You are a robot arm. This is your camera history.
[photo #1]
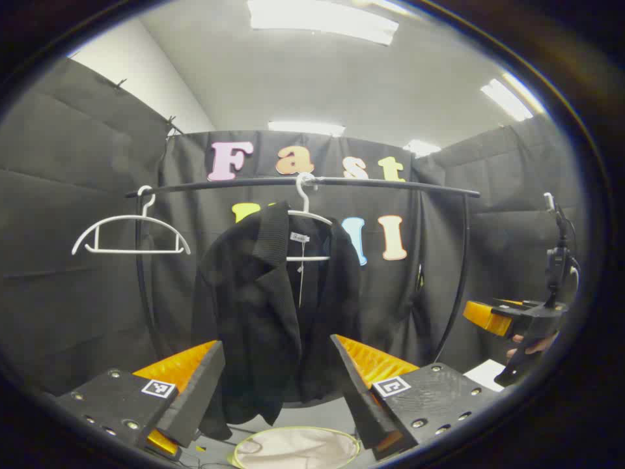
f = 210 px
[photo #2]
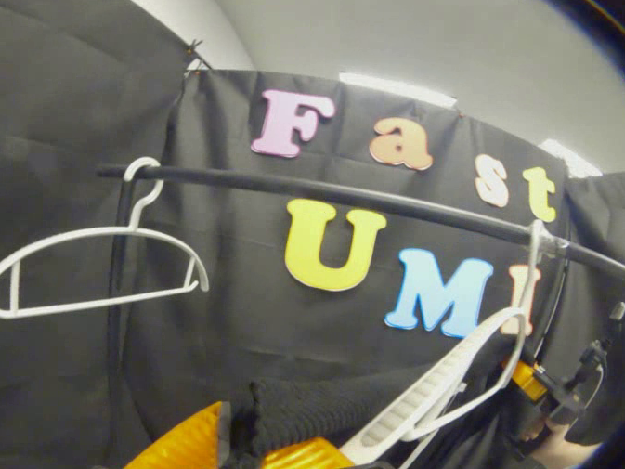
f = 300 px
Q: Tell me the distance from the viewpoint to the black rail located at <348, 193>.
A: ~27.7cm
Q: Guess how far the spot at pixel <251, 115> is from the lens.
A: ~106.5cm
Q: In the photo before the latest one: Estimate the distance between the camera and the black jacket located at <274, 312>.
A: ~31.1cm
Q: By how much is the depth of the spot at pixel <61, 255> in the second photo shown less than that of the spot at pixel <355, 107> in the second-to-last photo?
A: 158.9cm
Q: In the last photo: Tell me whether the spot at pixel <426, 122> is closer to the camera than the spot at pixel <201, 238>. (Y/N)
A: N
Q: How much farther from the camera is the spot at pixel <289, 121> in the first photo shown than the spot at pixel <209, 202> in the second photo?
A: 155.5cm
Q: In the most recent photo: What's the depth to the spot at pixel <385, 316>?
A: ~94.6cm
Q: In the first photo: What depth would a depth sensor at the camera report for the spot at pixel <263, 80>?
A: ~174.8cm
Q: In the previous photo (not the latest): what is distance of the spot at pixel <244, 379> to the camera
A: ~30.0cm
